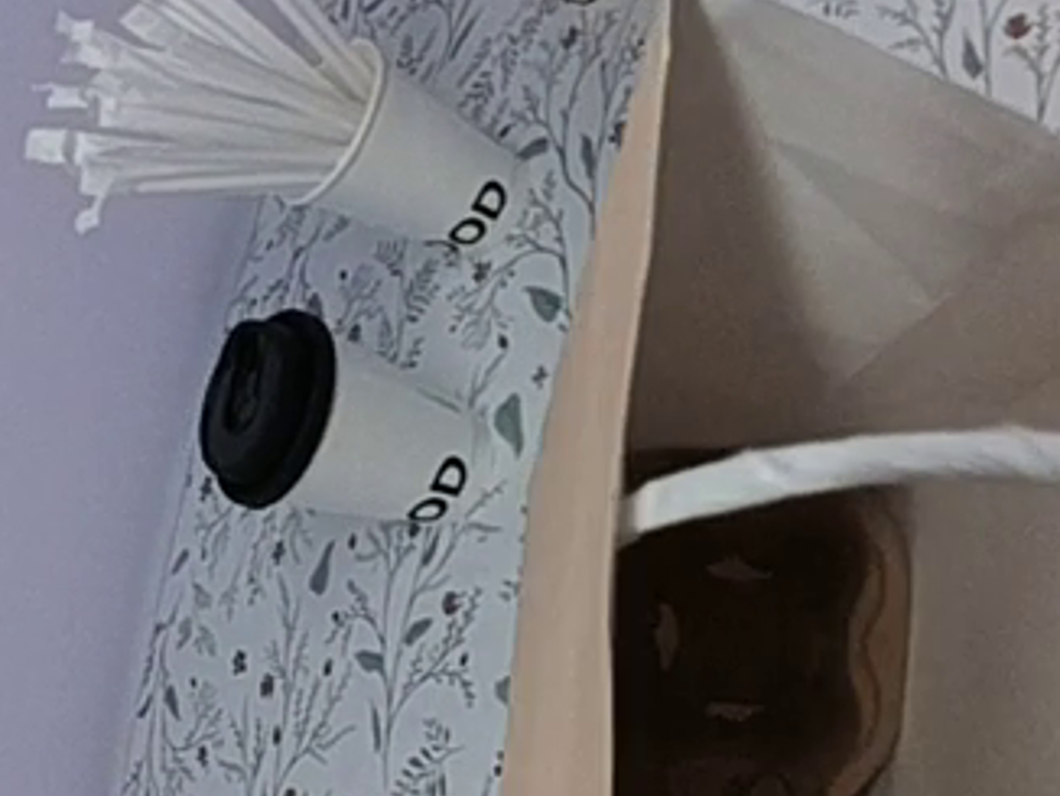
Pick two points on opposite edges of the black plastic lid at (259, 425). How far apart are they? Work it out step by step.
True size ~ 8.7 cm
Opposite edges: (234, 502), (298, 311)
Size in pixels = sqrt((298 - 234)**2 + (502 - 311)**2) = 201 px
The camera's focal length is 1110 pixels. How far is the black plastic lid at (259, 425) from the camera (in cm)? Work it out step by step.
Distance from the camera = focal length * true size / size in pixels = 1110 * 8.7 / 201 = 48.0 cm
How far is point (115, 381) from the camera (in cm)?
75.3
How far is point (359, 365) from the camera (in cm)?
46.4
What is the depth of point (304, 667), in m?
0.594
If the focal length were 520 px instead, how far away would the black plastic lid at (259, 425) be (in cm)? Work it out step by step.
Distance from the camera = focal length * true size / size in pixels = 520 * 8.7 / 201 = 22.5 cm
